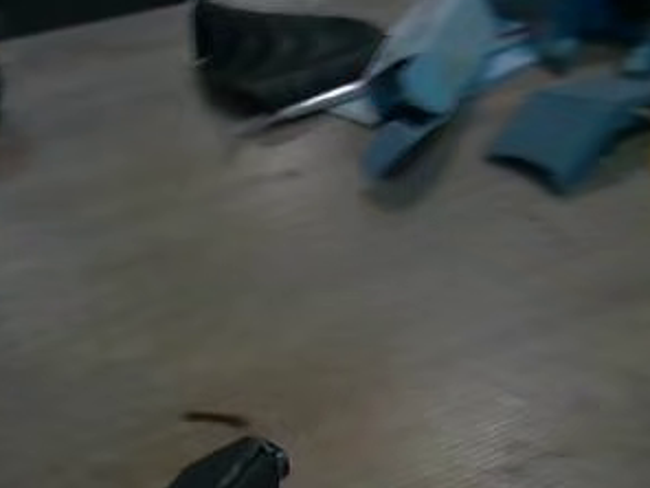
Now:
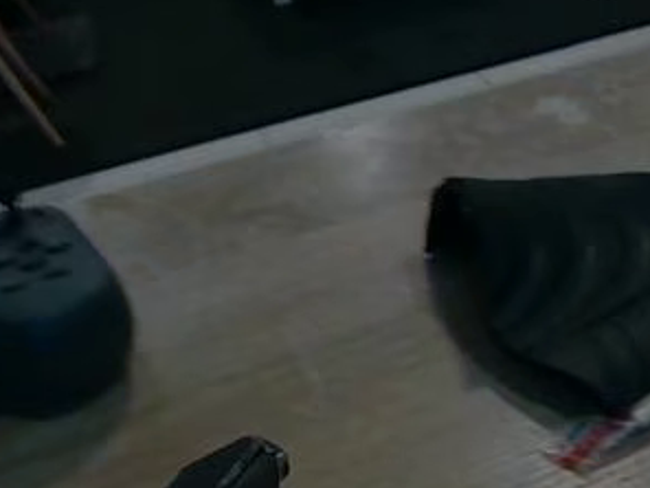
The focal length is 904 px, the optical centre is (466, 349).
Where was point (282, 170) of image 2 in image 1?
[113, 27]
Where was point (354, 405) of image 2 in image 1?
[130, 120]
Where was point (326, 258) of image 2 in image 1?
[131, 65]
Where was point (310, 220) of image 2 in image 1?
[126, 50]
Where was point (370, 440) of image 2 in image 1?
[135, 132]
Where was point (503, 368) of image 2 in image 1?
[222, 104]
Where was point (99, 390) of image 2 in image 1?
out of view
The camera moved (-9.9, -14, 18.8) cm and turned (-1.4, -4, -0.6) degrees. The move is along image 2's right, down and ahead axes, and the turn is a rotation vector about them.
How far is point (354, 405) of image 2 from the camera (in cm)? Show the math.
In image 1: (130, 120)
Lens distortion: small
With the camera's turn undone = (130, 120) rotated by (1.4, 4, 0.6) degrees = (201, 99)
Disparity in y = 99 - 405 = -306 px
Pixels from centre = 99 - 349 = -250 px
Depth = (focal length * move down - pixels from centre * move ahead) / disparity = (904 * (-14) - (-250) * 18.8) / (-306) = (-12656 - (-4700)) / (-306) = -7956 / (-306) = 26.0 cm
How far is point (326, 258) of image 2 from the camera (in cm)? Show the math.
In image 1: (131, 65)
Lens distortion: small
With the camera's turn undone = (131, 65) rotated by (1.4, 4, 0.6) degrees = (202, 44)
Disparity in y = 44 - 258 = -214 px
Pixels from centre = 44 - 349 = -305 px
Depth = (focal length * move down - pixels from centre * move ahead) / disparity = (904 * (-14) - (-305) * 18.8) / (-214) = (-12656 - (-5734)) / (-214) = -6922 / (-214) = 32.3 cm
